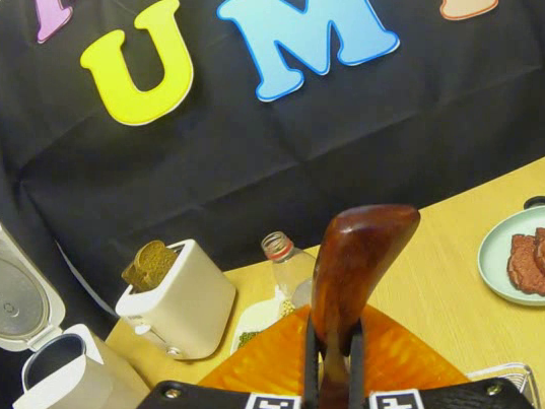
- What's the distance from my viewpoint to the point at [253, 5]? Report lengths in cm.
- 64.7 cm
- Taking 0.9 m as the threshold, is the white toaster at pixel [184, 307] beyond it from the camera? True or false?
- false
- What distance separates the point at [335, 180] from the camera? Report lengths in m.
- 0.779 m
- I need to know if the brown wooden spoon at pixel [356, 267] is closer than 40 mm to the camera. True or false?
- false
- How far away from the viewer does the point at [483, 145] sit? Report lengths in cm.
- 64.9 cm
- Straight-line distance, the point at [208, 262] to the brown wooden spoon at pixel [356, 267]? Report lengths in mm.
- 571 mm
